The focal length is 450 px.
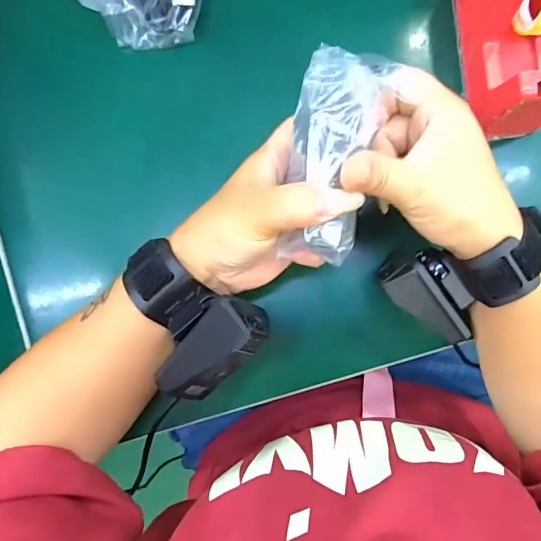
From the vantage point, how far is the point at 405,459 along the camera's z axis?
26.6 cm

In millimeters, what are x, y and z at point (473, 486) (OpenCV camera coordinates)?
(113, 120, 238)

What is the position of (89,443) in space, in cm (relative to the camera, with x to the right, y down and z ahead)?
(-10.4, 10.3, 28.3)

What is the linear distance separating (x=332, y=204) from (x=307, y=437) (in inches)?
6.21

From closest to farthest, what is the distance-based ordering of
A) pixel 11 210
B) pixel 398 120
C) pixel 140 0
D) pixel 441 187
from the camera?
1. pixel 441 187
2. pixel 398 120
3. pixel 140 0
4. pixel 11 210

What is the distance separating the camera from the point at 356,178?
8.12 inches

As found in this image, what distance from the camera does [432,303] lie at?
0.269 metres

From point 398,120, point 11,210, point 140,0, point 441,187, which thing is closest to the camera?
point 441,187

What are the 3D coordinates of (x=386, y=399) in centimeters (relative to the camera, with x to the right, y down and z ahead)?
(11.1, 12.2, 41.4)

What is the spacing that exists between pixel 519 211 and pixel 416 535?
0.599ft

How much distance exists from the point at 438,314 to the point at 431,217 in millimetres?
76

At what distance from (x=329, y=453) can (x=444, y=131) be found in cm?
20.4

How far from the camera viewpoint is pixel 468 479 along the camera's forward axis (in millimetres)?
243

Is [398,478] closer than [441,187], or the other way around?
[441,187]

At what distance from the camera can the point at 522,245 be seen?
0.225 metres

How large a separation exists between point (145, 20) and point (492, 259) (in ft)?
0.912

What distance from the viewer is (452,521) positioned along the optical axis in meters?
0.220

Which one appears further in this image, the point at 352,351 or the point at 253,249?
the point at 352,351

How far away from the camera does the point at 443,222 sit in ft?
0.738

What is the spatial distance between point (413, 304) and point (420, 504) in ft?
0.368

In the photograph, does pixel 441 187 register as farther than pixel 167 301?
No

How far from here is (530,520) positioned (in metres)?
0.212

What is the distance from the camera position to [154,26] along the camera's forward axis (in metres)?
0.330
